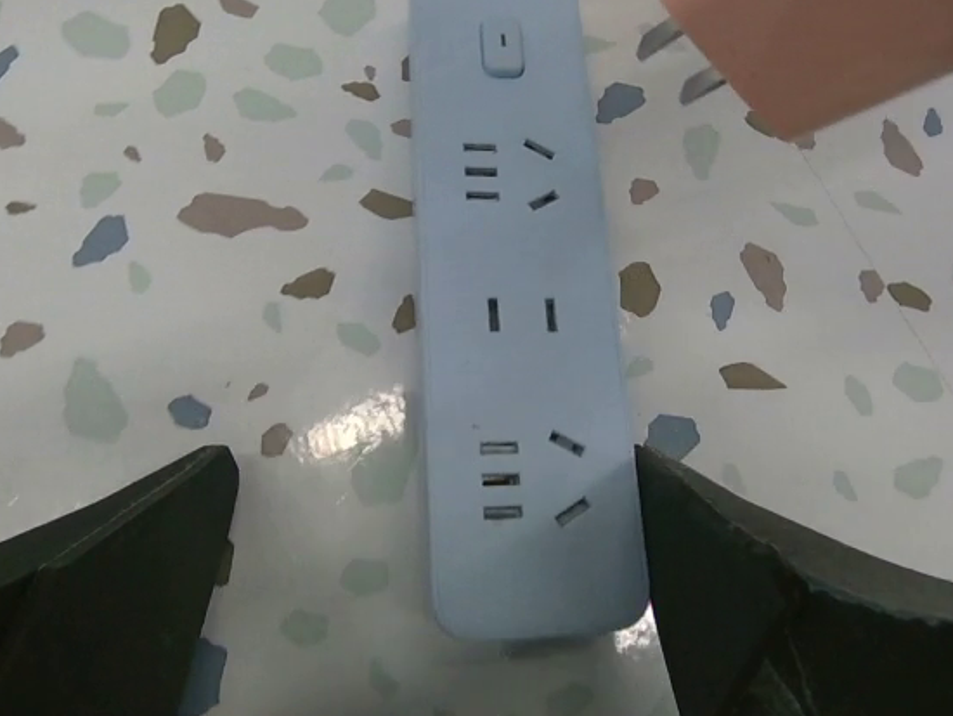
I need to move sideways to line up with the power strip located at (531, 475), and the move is 2.1 centimeters right.
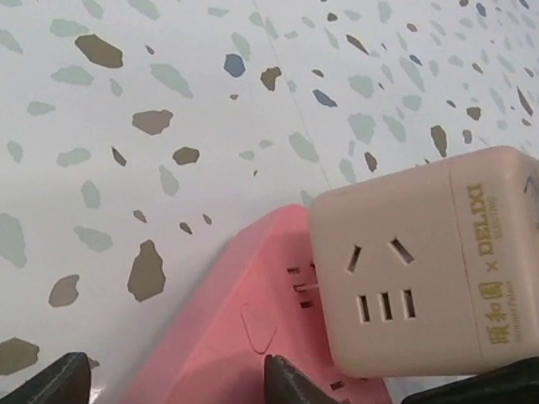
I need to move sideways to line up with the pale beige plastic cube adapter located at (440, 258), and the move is 6.8 centimeters right.
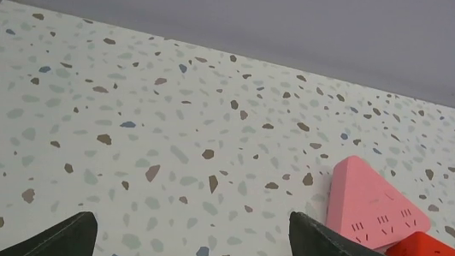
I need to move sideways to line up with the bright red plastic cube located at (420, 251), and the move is 23.2 centimeters right.
